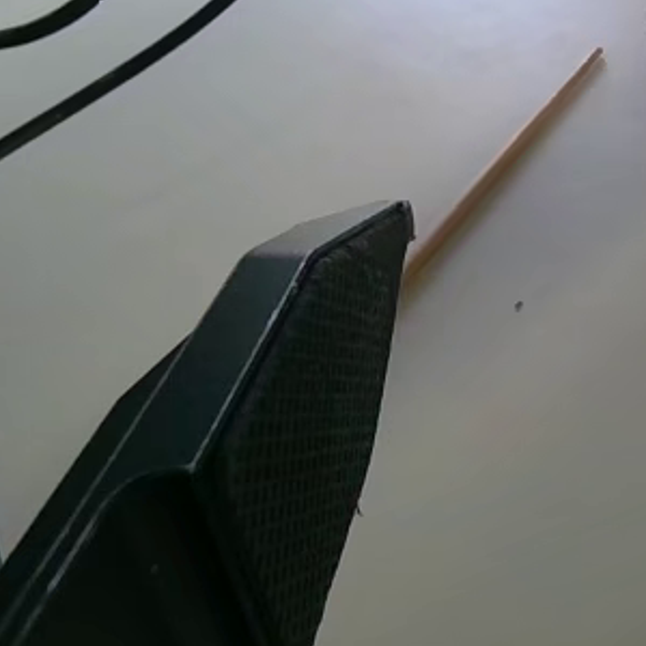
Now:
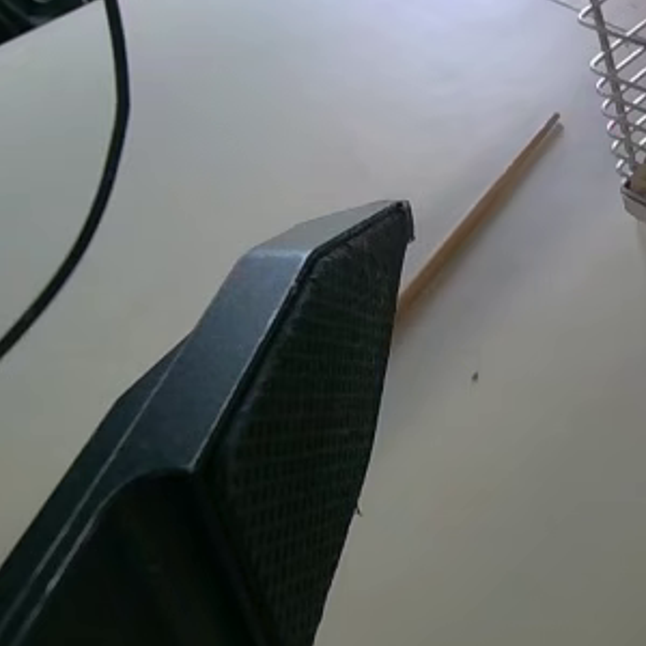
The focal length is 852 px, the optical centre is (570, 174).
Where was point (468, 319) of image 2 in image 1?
[512, 248]
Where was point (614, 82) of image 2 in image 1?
out of view
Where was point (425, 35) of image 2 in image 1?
out of view
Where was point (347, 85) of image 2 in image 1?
[384, 14]
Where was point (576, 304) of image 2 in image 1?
[621, 237]
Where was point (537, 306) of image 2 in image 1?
[582, 238]
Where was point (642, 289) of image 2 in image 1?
out of view
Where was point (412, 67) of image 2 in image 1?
out of view
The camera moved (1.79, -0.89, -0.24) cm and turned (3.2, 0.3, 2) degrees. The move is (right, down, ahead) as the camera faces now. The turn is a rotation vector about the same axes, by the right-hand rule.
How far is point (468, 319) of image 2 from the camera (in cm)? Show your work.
In image 1: (512, 248)
Lens distortion: small
With the camera's turn undone = (512, 248) rotated by (-3.2, -0.3, -2) degrees = (511, 298)
Shift in x = 511 - 468 = 43 px
Pixels from centre = 511 - 570 = -59 px
Depth = (focal length * move right - pixels from centre * move ahead) / shift = (852 * 1.79 - (-59) * (-0.24)) / 43 = (1525.08 - 14.16) / 43 = 1510.92 / 43 = 35.1 cm
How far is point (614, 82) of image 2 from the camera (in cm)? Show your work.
In image 1: out of view, so can't triangulate
Depth by eye ~ 32.3 cm
